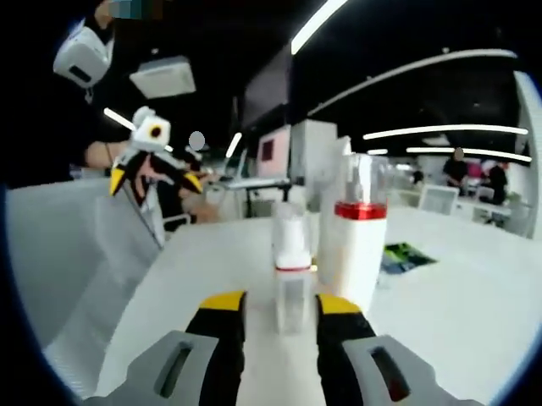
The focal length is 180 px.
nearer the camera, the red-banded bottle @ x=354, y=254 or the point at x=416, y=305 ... the red-banded bottle @ x=354, y=254
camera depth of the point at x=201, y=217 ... 1.650 m
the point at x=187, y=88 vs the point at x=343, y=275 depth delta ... 1.959 m
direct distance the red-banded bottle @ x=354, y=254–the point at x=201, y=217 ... 1.742 m
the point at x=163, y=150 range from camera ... 0.279 m
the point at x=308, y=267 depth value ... 0.130 m
